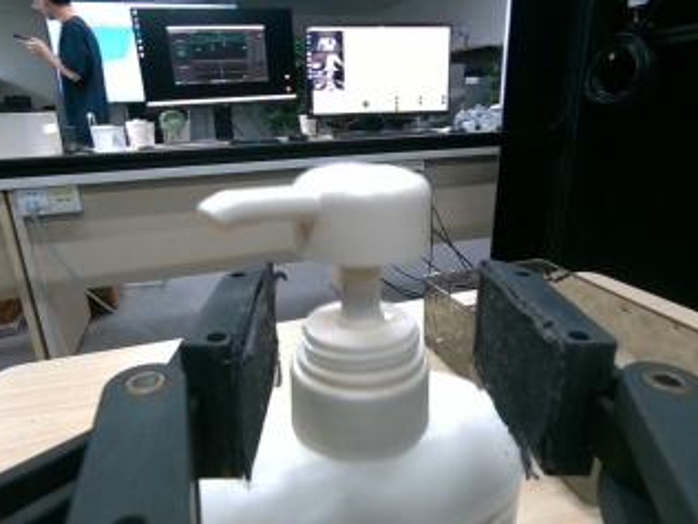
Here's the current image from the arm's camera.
I'd like the distance from the camera to the spot at 456,430. (Unit: centimeters)
Approximately 10.3 centimetres
Distance of the spot at 16,412 from the lens in centimeters?
Approximately 44.1 centimetres
Please tell me the depth of the spot at 387,496 as seen from the camera. (Unit: centimeters)
Approximately 10.7 centimetres
Estimate the distance that separates the spot at 133,339 and the collar at 358,385. (Unit: centimeters)
Approximately 208.4 centimetres
Where along the depth axis is the spot at 133,339, counting from the camera in centimeters?
Approximately 196.5 centimetres
